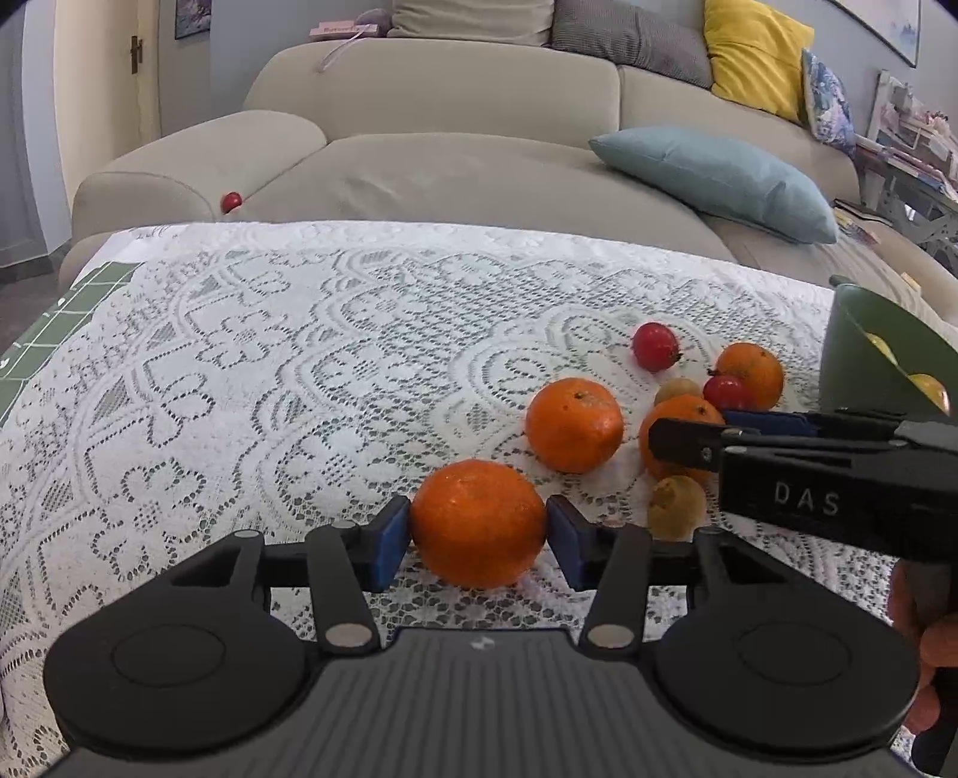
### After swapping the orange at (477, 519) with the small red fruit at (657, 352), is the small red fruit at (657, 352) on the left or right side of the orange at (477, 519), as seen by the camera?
Left

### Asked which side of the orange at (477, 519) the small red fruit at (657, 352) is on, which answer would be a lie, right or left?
Left

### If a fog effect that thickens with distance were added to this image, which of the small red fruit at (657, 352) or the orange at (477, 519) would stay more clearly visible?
The orange

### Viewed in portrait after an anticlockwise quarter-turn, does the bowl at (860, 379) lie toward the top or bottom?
Top

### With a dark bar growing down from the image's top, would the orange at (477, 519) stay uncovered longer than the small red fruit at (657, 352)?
Yes

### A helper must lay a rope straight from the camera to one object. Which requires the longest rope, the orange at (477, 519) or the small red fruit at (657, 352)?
The small red fruit

